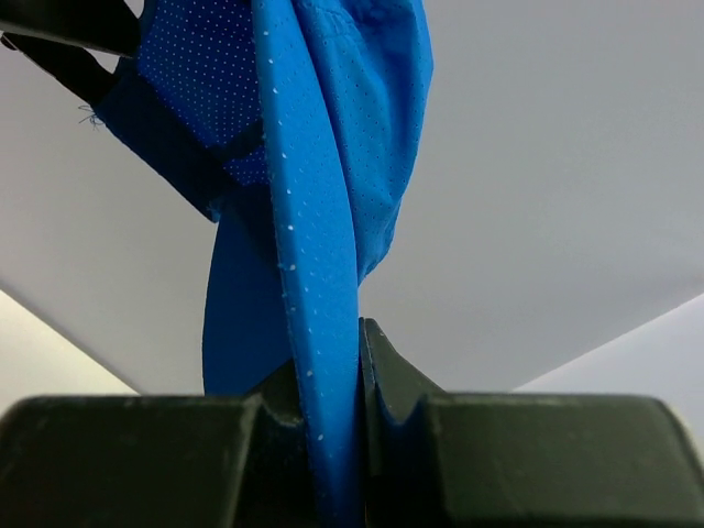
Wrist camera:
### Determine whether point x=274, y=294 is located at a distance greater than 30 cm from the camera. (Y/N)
N

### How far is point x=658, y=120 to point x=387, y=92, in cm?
58.0 cm

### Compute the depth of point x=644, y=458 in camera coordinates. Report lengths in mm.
30 mm

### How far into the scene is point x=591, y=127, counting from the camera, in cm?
55.7 cm

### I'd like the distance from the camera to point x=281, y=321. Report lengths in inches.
6.6 in

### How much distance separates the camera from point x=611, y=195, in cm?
60.3 cm

